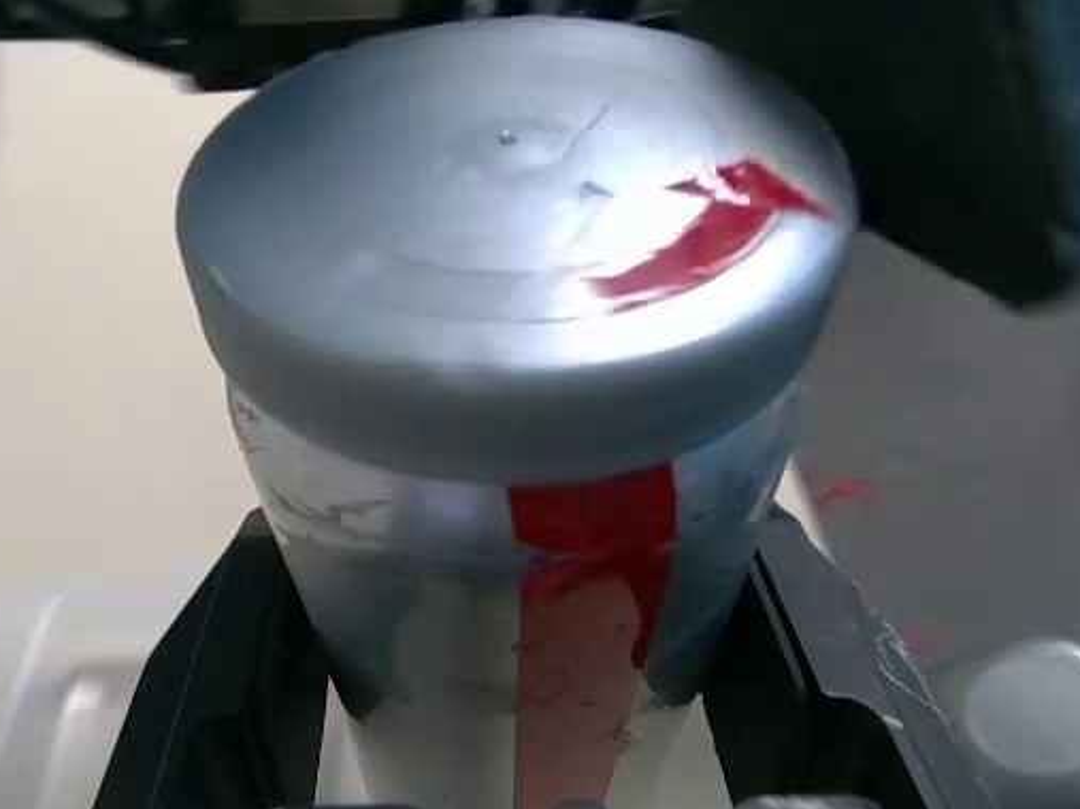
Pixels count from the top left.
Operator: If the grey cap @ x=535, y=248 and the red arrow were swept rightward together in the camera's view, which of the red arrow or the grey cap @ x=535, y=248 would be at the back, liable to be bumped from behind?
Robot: the grey cap
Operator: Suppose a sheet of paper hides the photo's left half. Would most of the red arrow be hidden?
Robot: no
